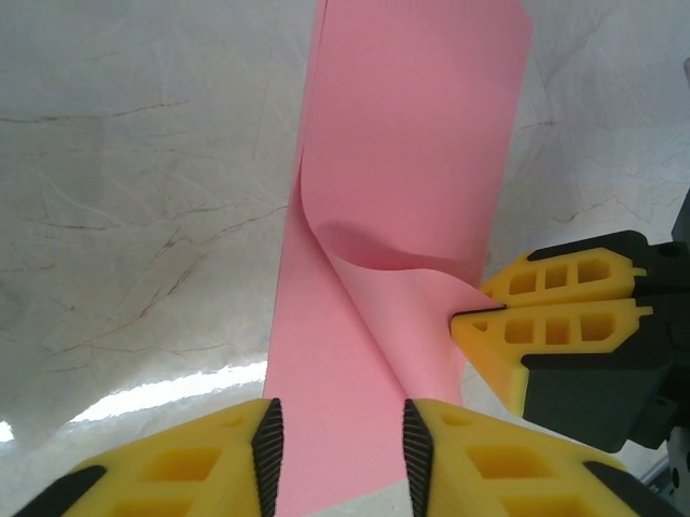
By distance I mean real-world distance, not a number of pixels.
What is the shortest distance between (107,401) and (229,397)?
0.106 ft

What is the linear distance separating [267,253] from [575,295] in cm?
10.3

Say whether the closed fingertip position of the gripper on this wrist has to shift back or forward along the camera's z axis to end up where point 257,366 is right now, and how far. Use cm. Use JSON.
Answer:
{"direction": "forward", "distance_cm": 3.4}

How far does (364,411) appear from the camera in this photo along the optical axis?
0.156 meters

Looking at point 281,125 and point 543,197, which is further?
point 543,197

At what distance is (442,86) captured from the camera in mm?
148

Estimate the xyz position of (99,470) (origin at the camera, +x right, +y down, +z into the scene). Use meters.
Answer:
(-0.035, 0.031, 0.062)

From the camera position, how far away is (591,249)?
5.92 inches

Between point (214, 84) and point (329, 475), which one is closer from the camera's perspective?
point (214, 84)

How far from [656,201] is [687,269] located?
183 mm

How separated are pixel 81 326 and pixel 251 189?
0.053 metres

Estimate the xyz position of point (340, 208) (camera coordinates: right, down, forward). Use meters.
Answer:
(0.000, -0.016, 0.133)

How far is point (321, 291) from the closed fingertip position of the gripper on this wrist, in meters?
0.049

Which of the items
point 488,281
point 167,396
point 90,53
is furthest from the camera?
point 488,281

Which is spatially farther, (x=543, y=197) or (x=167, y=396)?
(x=543, y=197)

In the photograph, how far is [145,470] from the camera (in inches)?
2.46

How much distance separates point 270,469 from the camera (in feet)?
0.261

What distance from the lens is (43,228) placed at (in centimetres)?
9.0

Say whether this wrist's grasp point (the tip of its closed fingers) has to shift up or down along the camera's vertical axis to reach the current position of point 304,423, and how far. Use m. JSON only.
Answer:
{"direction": "down", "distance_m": 0.020}

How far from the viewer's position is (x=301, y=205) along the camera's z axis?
4.91 inches

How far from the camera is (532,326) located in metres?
0.144

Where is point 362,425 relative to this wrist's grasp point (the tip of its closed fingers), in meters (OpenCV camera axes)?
(0.008, 0.027, 0.064)

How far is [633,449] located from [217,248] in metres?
0.399

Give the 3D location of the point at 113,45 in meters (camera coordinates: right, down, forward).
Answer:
(-0.049, -0.046, 0.091)

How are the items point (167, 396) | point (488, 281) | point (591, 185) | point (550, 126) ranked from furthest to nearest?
point (591, 185) → point (550, 126) → point (488, 281) → point (167, 396)

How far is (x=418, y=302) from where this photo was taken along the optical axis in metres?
0.155

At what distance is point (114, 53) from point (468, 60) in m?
0.118
